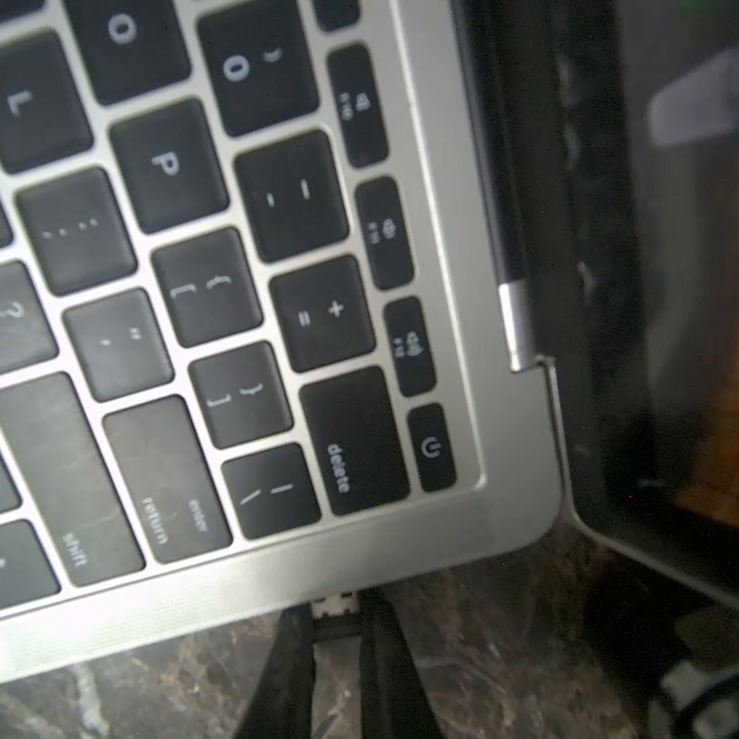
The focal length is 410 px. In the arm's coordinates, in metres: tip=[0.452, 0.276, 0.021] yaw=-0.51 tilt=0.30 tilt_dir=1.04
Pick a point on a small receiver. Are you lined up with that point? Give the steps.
Small receiver: at (336, 600)
Spot straight below the gripper: (334, 616)
Offset right in the image: about 0.000 m
Offset up in the image: about 0.006 m
Image right, in the arm's axes = (cos(yaw), sin(yaw)) = (cos(-0.51), sin(-0.51)) = (0.873, -0.488)
Image up, in the arm's axes = (-sin(yaw), cos(yaw)) = (0.488, 0.873)
Move = offset right * image right + offset up * image up = 0.000 * (0.873, -0.488) + 0.006 * (0.488, 0.873) = (0.003, 0.005) m
Target = tip + move = (0.452, 0.276) + (0.003, 0.005) = (0.455, 0.281) m
Distance to move = sqrt(0.003^2 + 0.005^2) = 0.006 m
Lined up (within 0.02 m)? 0.006 < 0.02, so yes
